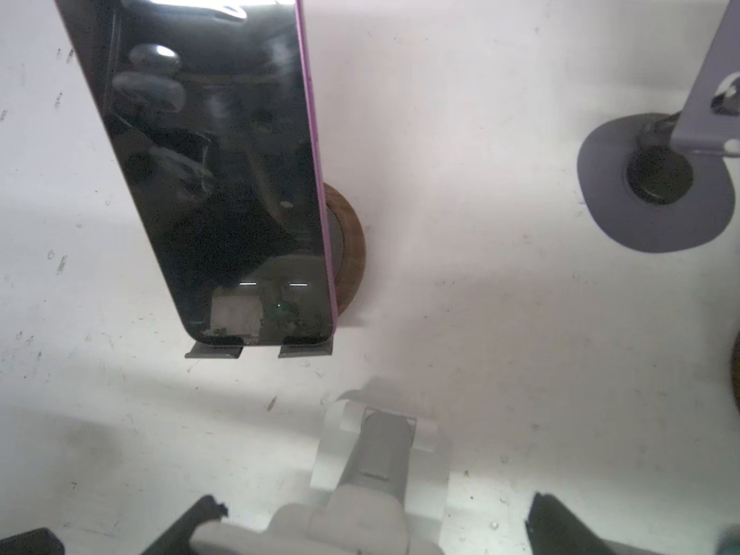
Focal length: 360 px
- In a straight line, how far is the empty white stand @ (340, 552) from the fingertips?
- Looks like 2.9 cm.
